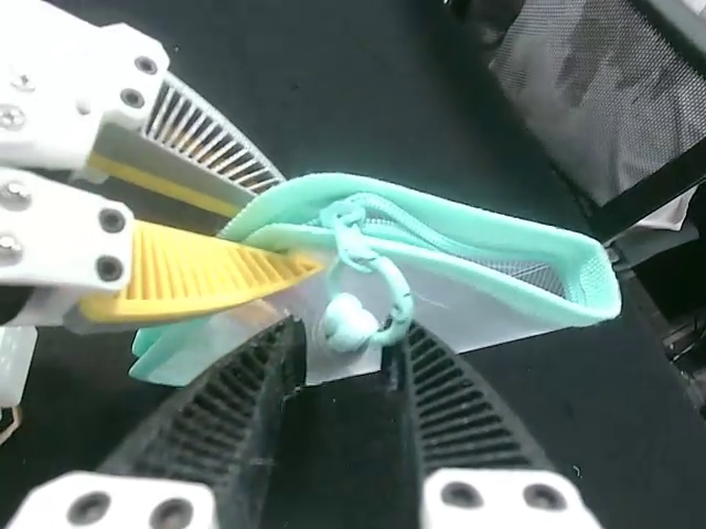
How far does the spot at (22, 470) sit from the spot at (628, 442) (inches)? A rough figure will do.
17 in.
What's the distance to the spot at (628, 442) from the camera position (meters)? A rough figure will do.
0.41 m.
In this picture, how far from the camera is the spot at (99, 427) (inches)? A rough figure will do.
11 in.
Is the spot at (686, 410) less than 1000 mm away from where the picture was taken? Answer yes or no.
Yes.
